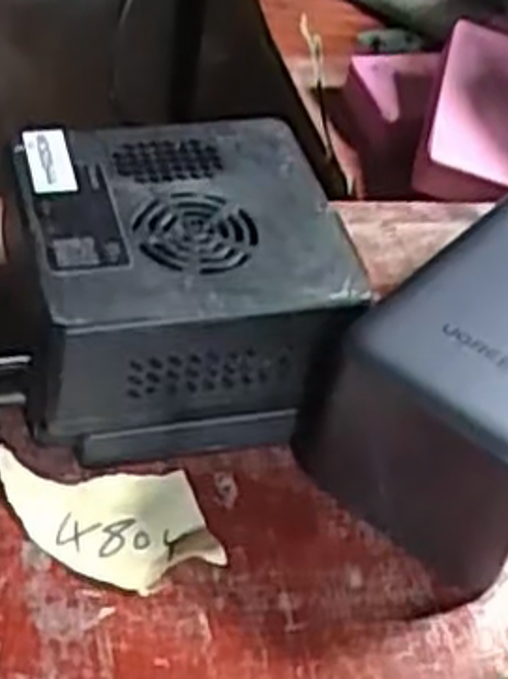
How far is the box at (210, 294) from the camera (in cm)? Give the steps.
Edges: (21, 287), (371, 289)
Real size ≈ 8.9 cm
Size in pixels = √((371 − 21)² + (289 − 287)²) = 350 px
Focal length ≈ 1160 px
Distance = focal length × real size / size in pixels = 1160 × 8.9 / 350 = 29.5 cm
